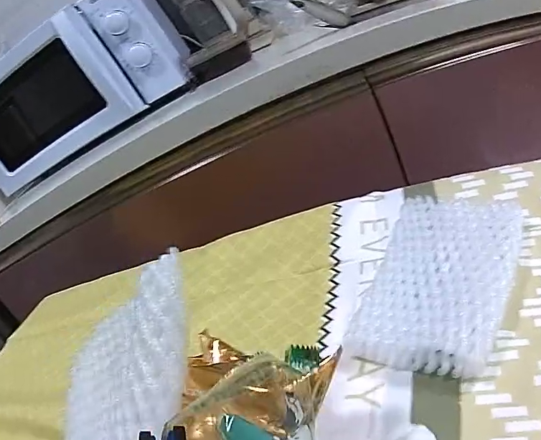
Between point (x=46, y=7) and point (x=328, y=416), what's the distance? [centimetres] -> 117.3 centimetres
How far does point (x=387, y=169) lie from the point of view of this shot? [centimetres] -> 61.7 centimetres
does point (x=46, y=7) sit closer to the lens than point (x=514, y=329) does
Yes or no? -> No
